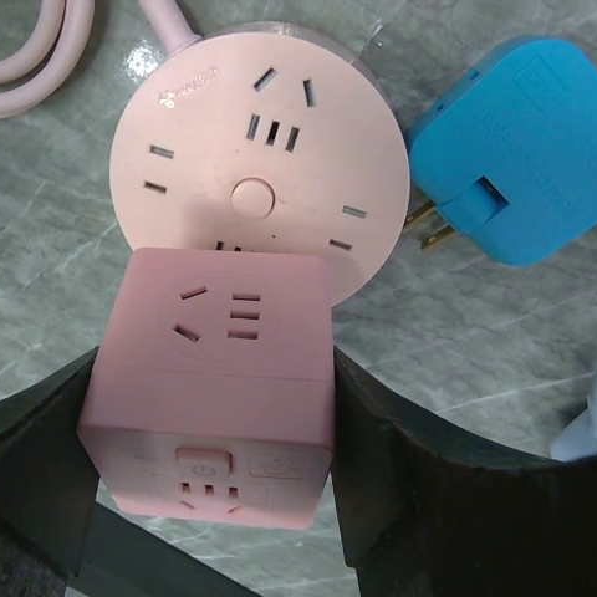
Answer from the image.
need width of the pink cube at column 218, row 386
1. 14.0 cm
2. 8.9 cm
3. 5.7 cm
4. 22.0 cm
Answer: 3. 5.7 cm
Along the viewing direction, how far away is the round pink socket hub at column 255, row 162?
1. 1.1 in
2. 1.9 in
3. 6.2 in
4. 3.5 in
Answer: 3. 6.2 in
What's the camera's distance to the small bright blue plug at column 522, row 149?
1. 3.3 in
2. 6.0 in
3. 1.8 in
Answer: 2. 6.0 in
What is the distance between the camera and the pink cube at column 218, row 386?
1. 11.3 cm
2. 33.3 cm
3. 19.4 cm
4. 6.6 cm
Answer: 1. 11.3 cm
